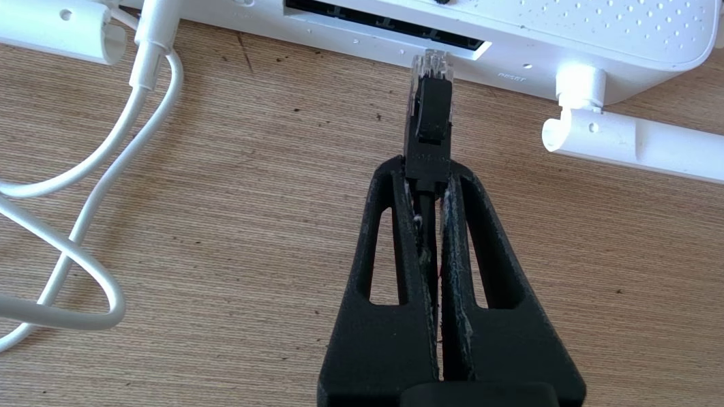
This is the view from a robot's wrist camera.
What's the depth to the spot at (393, 93)?
Around 16.3cm.
What is the depth value of the spot at (356, 370)?
Around 7.3cm.
When you look at this picture and think about how far things are from the camera, which would you say is nearer, the spot at (86, 397) or the spot at (699, 103)?
The spot at (86, 397).
Is the spot at (572, 240) or the spot at (187, 405) the nearer one?
The spot at (187, 405).
What's the distance from my viewpoint to the spot at (187, 323)?
Around 14.9cm.
